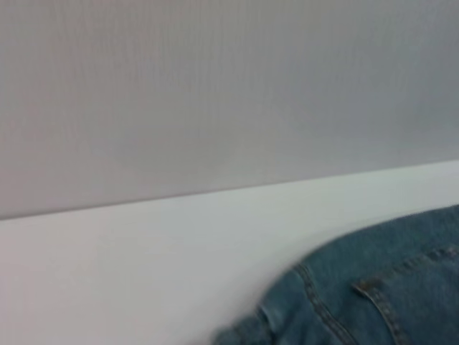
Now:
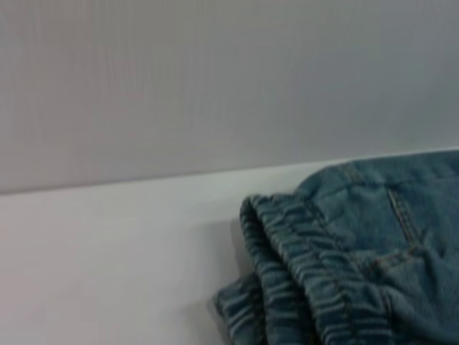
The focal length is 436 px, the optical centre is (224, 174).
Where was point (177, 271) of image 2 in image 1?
[187, 276]
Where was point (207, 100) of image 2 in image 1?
[212, 141]
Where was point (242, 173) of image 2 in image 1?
[243, 194]
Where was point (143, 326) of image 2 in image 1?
[161, 318]
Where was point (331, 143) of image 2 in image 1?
[320, 167]
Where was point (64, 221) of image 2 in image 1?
[104, 237]
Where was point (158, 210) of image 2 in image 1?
[175, 227]
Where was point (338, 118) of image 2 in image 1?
[324, 148]
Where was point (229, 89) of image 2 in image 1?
[230, 131]
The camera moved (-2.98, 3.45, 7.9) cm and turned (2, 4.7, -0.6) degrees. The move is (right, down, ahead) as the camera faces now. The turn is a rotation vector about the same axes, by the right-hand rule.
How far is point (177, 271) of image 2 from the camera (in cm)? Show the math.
Match in image 1: (187, 276)
Lens distortion: small
With the camera's turn undone = (187, 276) rotated by (-2, -4.7, 0.6) degrees = (149, 293)
Disparity in x = 149 − 177 = -28 px
Pixels from centre = 149 − 224 = -75 px
Depth = (focal length × move right − pixels from centre × move ahead) ÷ disparity = (436 × (-2.98) − (-75) × 7.9) ÷ (-28) = (-1299.28 − (-592.5)) ÷ (-28) = -706.78 ÷ (-28) = 25.2 cm
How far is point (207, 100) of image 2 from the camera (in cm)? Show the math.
Match in image 1: (212, 141)
Lens distortion: small
With the camera's turn undone = (212, 141) rotated by (-2, -4.7, 0.6) degrees = (176, 156)
Disparity in y = 156 − 100 = 56 px
Pixels from centre = 156 − 174 = -18 px
Depth = (focal length × move down − pixels from centre × move ahead) ÷ disparity = (436 × 3.45 − (-18) × 7.9) ÷ 56 = (1504.2 − (-142.2)) ÷ 56 = 1646.4 ÷ 56 = 29.4 cm
